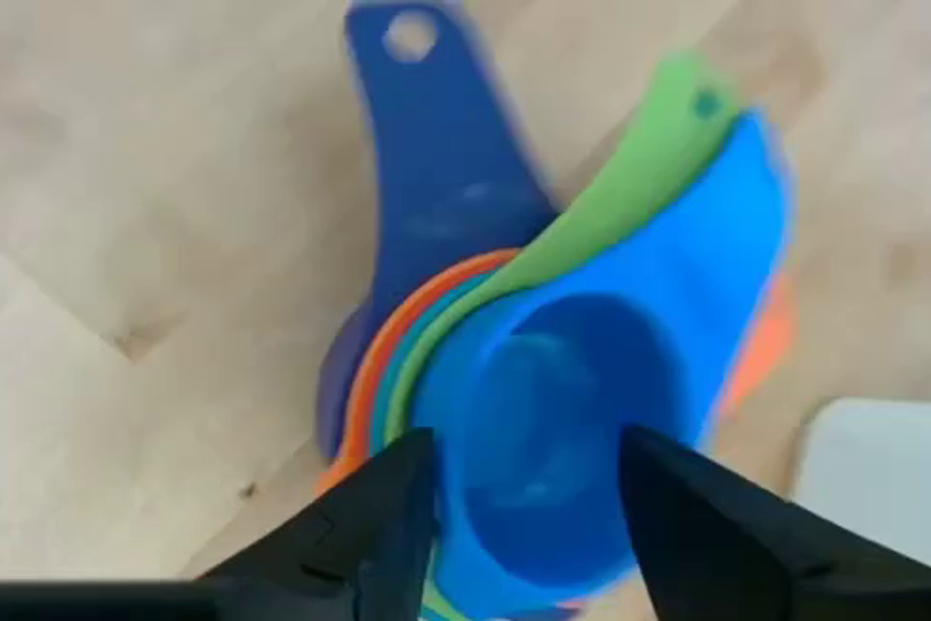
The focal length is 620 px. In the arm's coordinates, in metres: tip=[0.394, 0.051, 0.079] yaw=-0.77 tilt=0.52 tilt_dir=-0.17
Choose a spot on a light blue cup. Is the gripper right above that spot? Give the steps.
Light blue cup: pixel (560, 420)
Spot straight below the gripper: (475, 435)
Error right in the image ≈ 0.019 m
Error up in the image ≈ 0.002 m
Image right, in the arm's axes = (cos(yaw), sin(yaw)) = (cos(-0.77), sin(-0.77)) = (0.718, -0.696)
Image up, in the arm's axes = (-sin(yaw), cos(yaw)) = (0.696, 0.718)
Move = error right × image right + error up × image up = 0.019 × (0.718, -0.696) + 0.002 × (0.696, 0.718) = (0.015, -0.012) m
Goal = tip + move = (0.394, 0.051) + (0.015, -0.012) = (0.409, 0.039) m
Length of the move = √(0.015² + (-0.012)²) = 0.019 m
Lined up (within 0.02 m)? 0.019 < 0.02, so yes
